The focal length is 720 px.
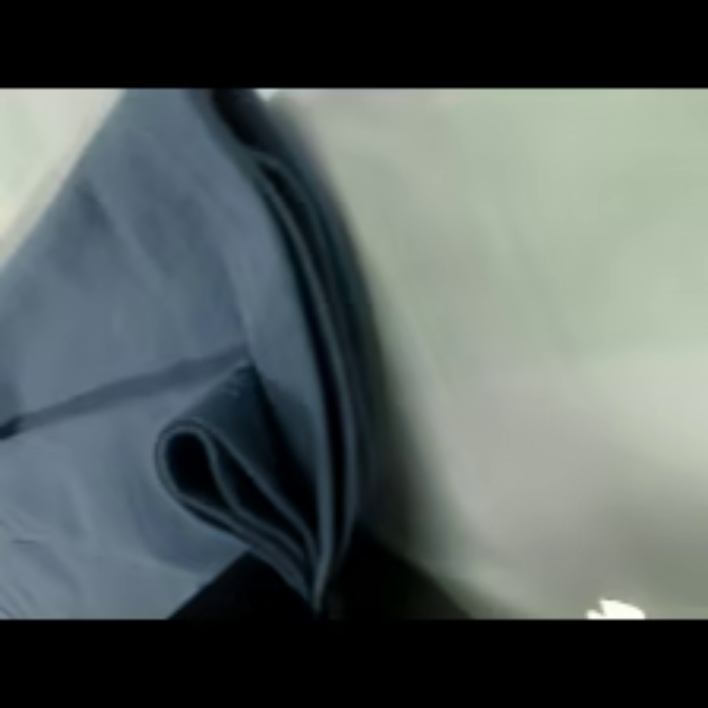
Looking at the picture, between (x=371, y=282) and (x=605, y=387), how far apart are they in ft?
0.15

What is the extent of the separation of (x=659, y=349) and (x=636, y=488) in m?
0.03

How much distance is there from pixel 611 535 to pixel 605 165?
0.207 feet

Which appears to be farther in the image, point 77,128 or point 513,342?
point 77,128

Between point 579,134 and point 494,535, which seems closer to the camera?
point 579,134

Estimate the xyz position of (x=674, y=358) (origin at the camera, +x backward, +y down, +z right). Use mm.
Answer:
(-104, -5, 53)

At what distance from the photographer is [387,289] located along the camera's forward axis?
13.6 centimetres

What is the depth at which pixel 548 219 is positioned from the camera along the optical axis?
4.23 inches

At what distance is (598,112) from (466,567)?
9.7 centimetres

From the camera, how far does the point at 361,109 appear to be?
4.79 inches

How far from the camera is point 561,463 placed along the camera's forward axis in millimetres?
126

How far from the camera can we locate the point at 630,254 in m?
0.10

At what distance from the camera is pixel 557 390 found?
0.392ft

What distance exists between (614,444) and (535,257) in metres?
0.03

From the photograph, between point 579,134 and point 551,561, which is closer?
point 579,134

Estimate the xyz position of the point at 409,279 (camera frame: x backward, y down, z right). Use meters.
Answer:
(-0.131, -0.021, 0.018)

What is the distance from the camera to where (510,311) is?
119 mm

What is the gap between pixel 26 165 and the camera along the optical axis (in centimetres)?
20.8

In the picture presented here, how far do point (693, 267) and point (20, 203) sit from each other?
189 mm

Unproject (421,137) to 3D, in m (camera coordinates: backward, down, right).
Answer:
(-0.116, -0.041, 0.018)

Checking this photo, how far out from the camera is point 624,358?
0.11 meters
